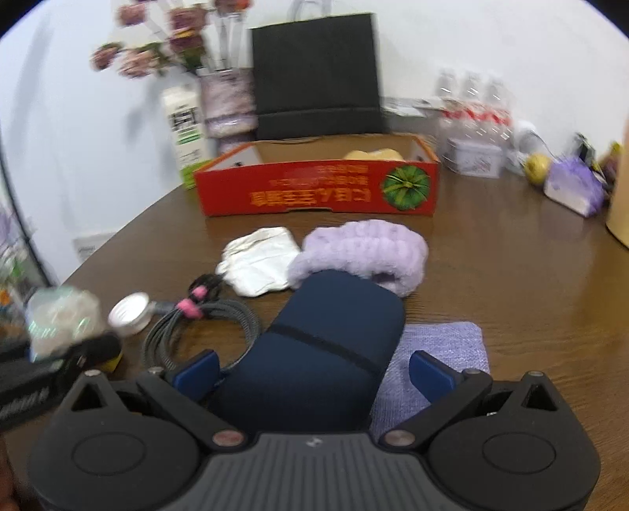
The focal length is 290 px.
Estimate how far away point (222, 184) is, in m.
0.36
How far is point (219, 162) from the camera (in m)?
0.42
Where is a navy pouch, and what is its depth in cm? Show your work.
Pixel: (326, 354)
Edges: (258, 337), (380, 383)
Apparent span = sqrt((380 - 258)^2 + (383 - 337)^2) = 130 px
Physical span ≈ 6.8 cm
Distance from the camera = focal length * physical span / apparent span = 290 * 6.8 / 130 = 15.2 cm
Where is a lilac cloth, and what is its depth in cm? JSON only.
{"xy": [457, 342], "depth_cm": 17.1}
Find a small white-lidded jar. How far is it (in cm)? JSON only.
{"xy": [130, 313], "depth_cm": 21.2}
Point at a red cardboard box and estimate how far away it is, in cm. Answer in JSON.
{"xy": [319, 193], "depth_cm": 35.0}
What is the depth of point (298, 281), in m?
0.22
